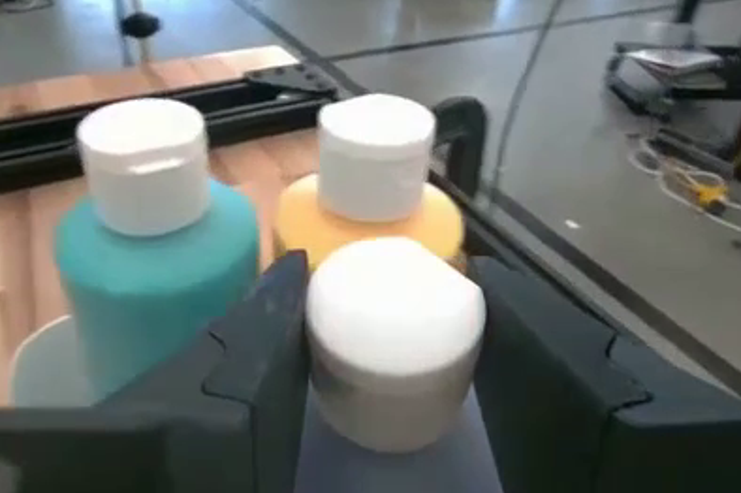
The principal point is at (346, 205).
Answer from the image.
Q1. quick one: x, y, z of the teal bottle from the camera in centimeters? axes x right, y down, z forward.
A1. (-4.3, 0.7, 14.0)

